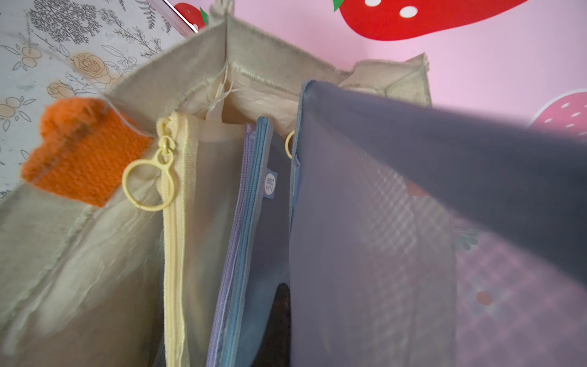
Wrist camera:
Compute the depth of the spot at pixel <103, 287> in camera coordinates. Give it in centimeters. Somewhere near 11.9 centimeters.
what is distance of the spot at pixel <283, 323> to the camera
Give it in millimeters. Roughly 70 millimeters.
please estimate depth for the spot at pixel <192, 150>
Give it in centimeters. Approximately 10.4 centimeters.
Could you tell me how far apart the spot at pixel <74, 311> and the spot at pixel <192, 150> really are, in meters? Roughly 0.102 meters in a straight line.
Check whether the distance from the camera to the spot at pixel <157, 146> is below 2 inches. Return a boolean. false
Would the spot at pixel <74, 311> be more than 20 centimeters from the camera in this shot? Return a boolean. false
